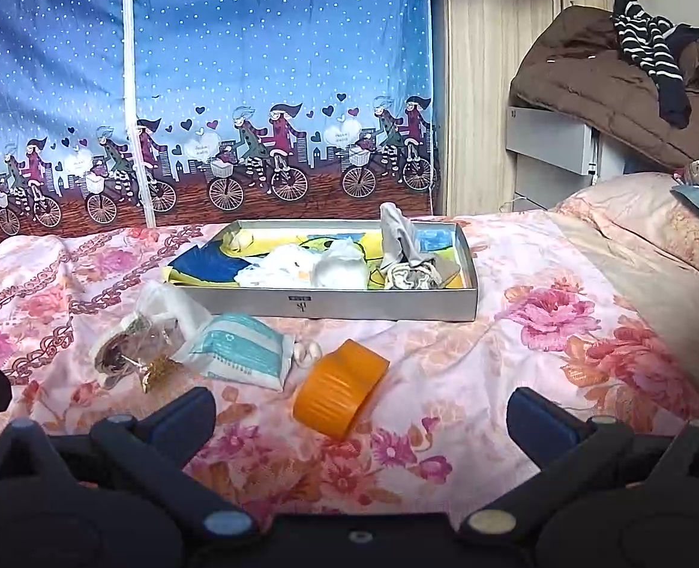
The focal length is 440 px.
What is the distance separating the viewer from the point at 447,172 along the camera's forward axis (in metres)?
1.349

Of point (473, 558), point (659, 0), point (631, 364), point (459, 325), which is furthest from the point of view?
point (659, 0)

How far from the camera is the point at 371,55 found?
1185mm

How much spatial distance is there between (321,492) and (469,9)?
52.98 inches

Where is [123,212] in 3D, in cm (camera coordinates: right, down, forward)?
(-65.8, -21.3, 122.6)

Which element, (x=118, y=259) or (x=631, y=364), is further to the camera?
(x=118, y=259)

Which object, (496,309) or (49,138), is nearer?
(496,309)

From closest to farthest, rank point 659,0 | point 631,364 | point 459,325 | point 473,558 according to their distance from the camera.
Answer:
1. point 473,558
2. point 631,364
3. point 459,325
4. point 659,0

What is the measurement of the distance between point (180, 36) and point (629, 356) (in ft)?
4.054

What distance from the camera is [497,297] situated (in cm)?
52.3

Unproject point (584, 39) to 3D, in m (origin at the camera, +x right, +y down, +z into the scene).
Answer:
(0.676, -0.723, 1.082)

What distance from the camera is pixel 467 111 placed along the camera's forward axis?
1.279 m

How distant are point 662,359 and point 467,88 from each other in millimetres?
1091

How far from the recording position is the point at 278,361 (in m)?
0.394

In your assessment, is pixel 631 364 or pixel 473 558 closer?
pixel 473 558

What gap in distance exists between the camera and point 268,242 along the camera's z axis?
732mm

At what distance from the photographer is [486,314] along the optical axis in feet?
1.603

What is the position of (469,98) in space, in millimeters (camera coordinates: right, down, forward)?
(350, -551, 1263)

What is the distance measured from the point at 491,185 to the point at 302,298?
41.06 inches

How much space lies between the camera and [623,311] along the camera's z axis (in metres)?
0.480

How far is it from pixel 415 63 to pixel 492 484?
1.230m

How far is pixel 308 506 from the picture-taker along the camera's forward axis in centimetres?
25.6

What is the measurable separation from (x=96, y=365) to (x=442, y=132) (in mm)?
1197
